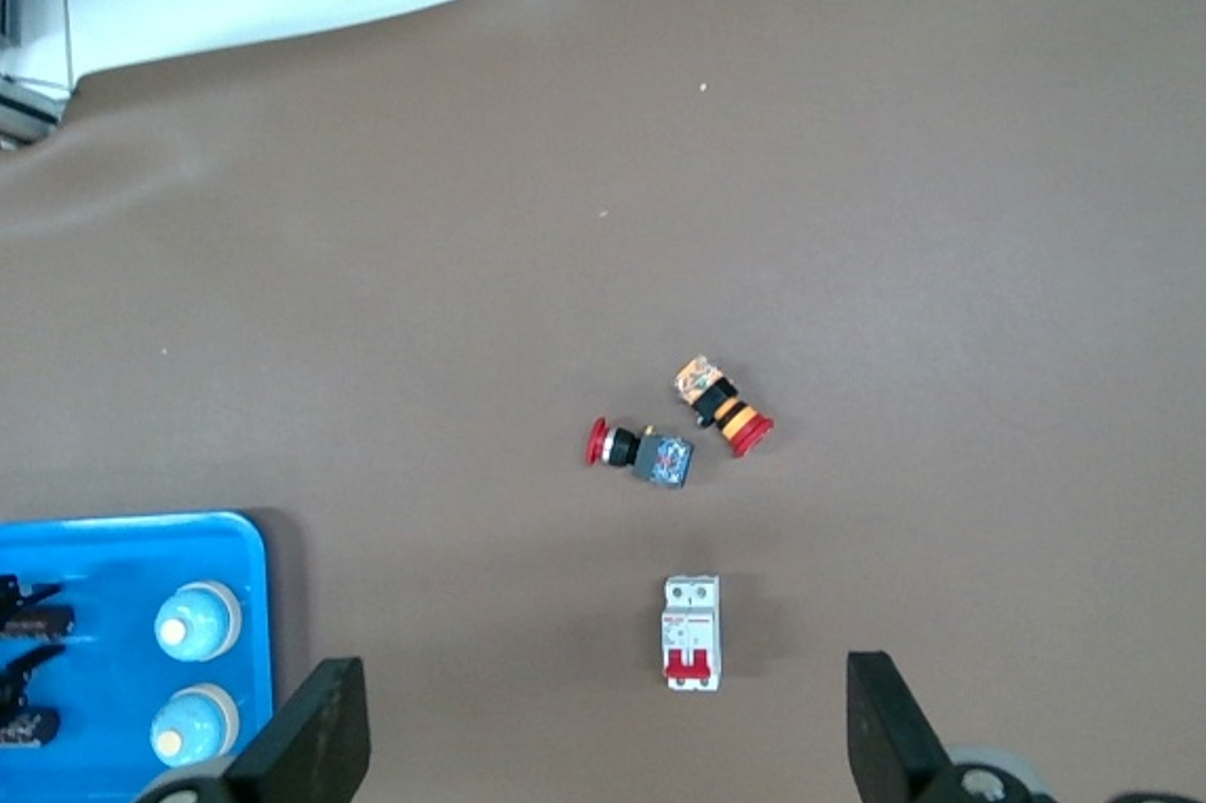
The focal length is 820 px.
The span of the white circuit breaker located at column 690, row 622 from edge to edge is 1.5 inches.
